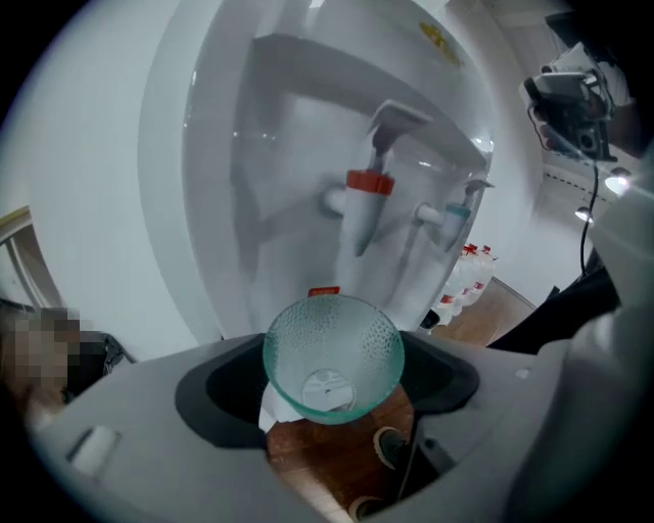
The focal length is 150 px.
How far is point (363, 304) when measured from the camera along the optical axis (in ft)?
0.33

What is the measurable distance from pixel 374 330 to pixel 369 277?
2.80 inches

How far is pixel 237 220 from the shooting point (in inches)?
3.39

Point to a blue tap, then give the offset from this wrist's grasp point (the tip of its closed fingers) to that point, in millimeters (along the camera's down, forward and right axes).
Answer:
(454, 217), offset (-91, 1, 101)

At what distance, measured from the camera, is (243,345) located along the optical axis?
0.07m

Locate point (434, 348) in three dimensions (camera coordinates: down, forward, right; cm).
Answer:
(4.8, 6.7, 5.7)

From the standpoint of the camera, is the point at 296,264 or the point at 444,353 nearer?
the point at 444,353

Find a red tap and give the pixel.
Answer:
[365,203]

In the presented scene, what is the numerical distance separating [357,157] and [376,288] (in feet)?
0.45

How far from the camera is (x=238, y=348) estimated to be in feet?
0.22

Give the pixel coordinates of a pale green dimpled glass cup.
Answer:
(332, 347)

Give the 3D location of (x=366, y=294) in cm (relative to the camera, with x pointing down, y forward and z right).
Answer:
(4.0, 17.1, 4.1)

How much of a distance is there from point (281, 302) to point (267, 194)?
90mm

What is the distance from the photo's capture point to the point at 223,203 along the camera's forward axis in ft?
0.25

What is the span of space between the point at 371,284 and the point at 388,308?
0.232 ft

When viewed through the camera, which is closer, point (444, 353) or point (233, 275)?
point (444, 353)

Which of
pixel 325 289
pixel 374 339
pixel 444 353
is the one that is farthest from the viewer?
pixel 325 289

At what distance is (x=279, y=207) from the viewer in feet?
0.31

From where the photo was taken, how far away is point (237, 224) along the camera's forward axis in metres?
0.09

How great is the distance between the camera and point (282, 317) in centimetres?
9.6
